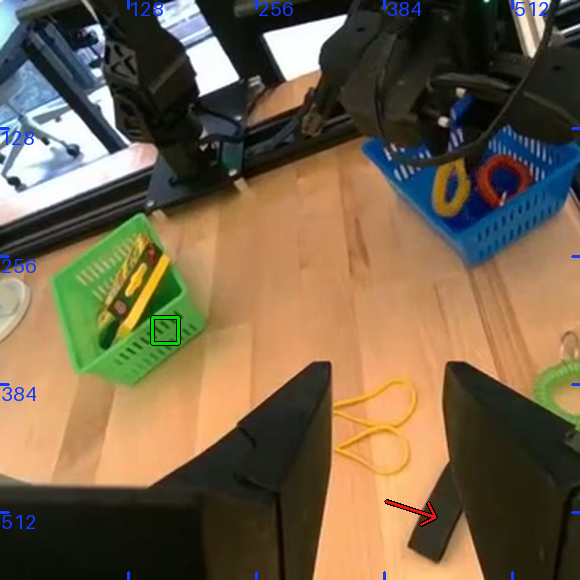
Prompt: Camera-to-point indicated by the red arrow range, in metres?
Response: 0.303

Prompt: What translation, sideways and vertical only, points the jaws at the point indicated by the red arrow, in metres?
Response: 0.046 to the right; 0.170 down

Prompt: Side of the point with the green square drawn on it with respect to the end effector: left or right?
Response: left

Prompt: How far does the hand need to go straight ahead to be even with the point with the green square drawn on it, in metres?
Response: 0.314

